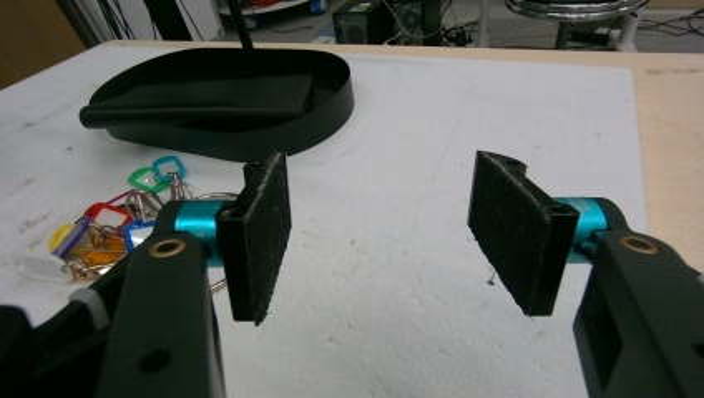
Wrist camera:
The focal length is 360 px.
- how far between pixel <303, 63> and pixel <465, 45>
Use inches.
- They're about 71.5 inches apart.
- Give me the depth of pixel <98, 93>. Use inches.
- Around 15.5 inches.
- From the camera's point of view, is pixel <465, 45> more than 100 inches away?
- no
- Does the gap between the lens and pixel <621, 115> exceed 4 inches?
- yes
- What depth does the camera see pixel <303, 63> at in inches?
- The camera is 15.3 inches from pixel <303, 63>.
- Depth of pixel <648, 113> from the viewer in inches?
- Looks like 10.4 inches.
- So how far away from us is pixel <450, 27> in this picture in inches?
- Somewhere near 77.1 inches.
